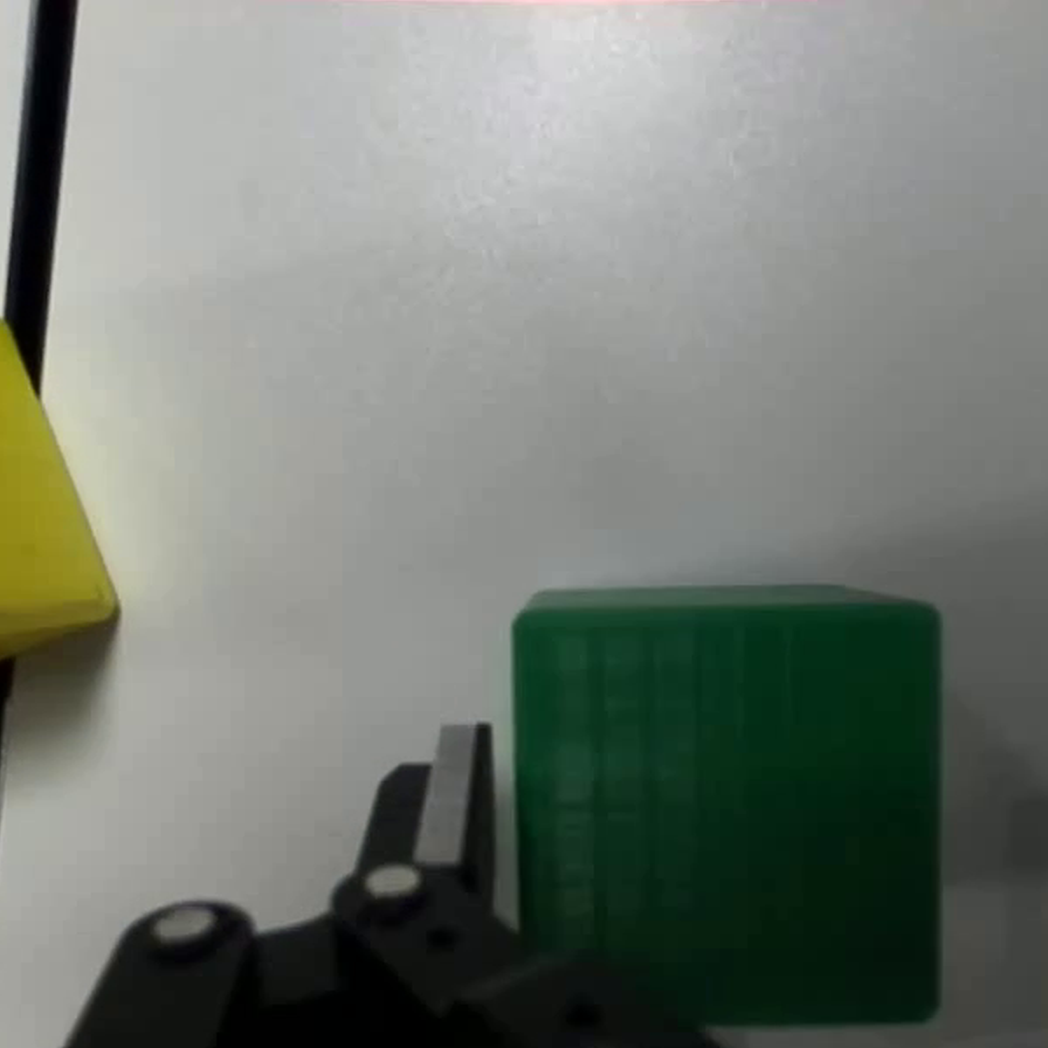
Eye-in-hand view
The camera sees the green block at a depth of 5 in.
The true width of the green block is 2 in.
